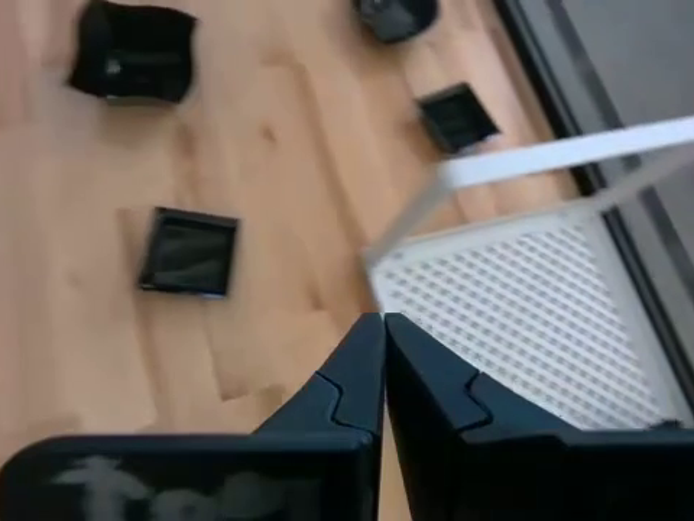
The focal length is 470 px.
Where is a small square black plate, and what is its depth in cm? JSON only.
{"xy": [193, 240], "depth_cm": 34.3}
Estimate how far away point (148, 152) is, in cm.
36.5
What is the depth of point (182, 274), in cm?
33.4
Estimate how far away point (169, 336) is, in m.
0.327
